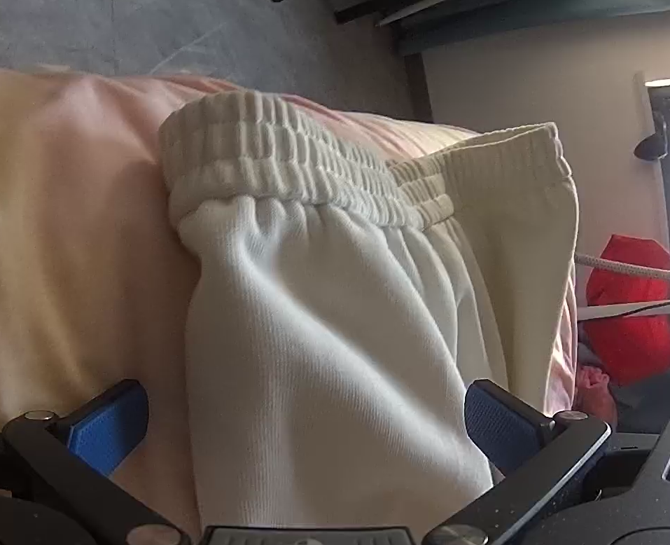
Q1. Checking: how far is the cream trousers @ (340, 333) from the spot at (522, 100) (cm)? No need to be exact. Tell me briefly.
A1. Roughly 174 cm in a straight line.

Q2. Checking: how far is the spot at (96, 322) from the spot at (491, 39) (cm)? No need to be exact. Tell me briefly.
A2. Roughly 187 cm in a straight line.

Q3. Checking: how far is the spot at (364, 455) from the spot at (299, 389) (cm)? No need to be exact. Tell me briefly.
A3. Roughly 4 cm in a straight line.

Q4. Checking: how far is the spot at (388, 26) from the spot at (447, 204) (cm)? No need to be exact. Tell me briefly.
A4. Roughly 166 cm in a straight line.

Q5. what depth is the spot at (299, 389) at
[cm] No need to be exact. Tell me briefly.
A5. Estimated at 16 cm.

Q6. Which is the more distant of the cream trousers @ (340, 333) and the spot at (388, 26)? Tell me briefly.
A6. It would be the spot at (388, 26).

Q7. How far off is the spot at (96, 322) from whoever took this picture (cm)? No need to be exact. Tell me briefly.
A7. The camera is 14 cm from the spot at (96, 322).

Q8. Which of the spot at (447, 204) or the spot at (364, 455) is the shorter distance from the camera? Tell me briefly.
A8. The nearer one is the spot at (364, 455).

